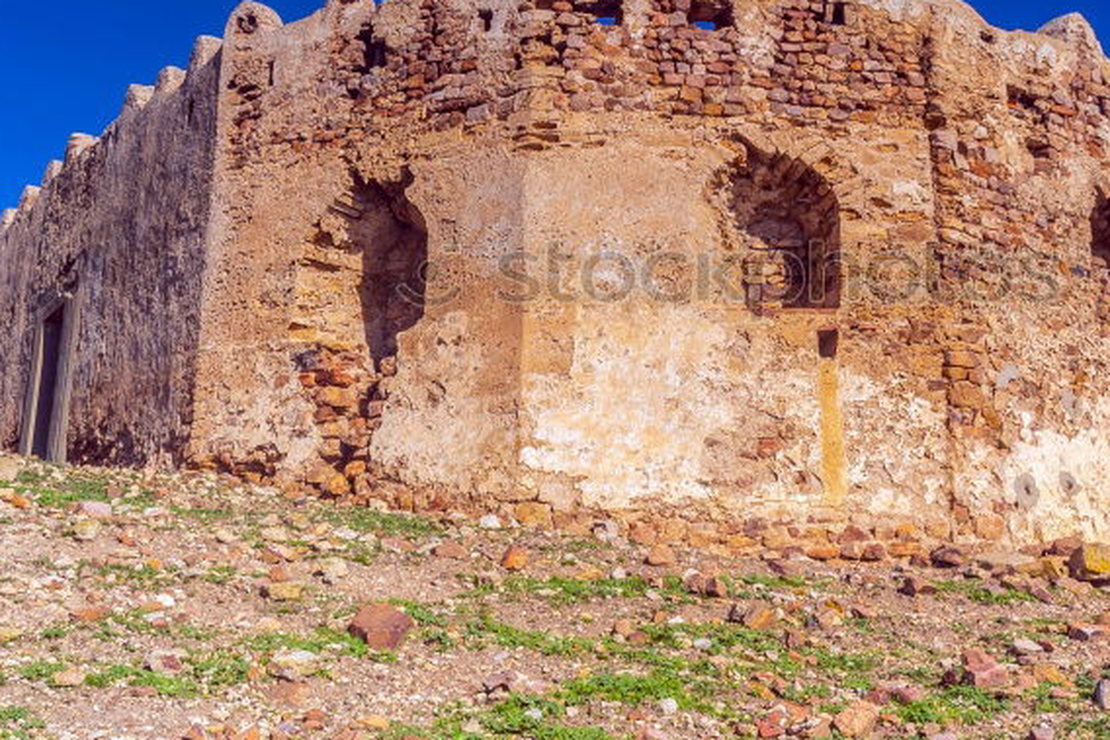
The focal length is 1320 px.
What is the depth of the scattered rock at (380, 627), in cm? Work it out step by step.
Edge pixels: (347, 627), (414, 627)
Actual span: about 33.1 cm
Apparent span = 414 - 347 = 67 px
Distance from the camera = focal length * actual span / apparent span = 1320 * 33.1 / 67 = 652.1 cm
